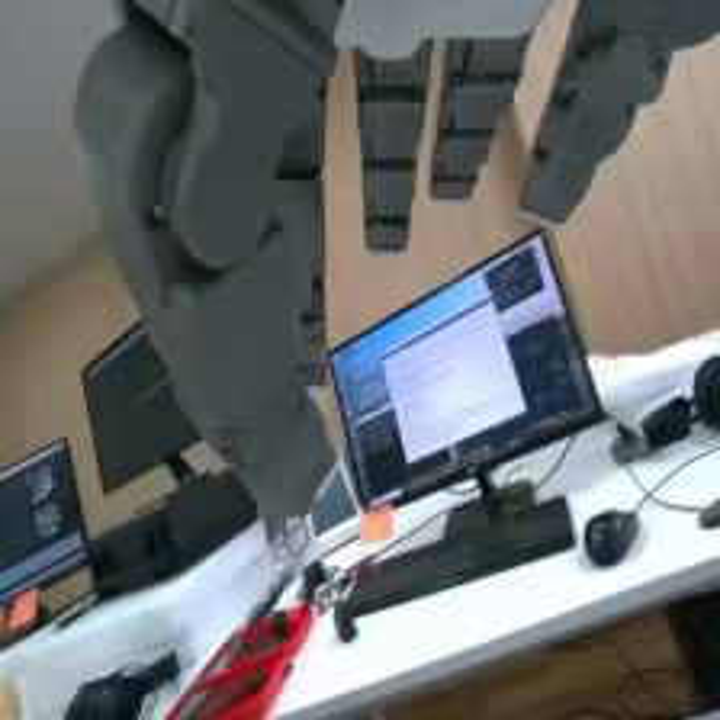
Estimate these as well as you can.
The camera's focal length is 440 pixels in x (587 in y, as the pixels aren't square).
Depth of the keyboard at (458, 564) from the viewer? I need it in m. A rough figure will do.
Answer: 0.8
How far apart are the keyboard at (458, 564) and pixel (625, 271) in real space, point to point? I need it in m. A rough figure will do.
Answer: 2.0
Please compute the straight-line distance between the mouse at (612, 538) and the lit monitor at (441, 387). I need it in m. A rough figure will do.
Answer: 0.5
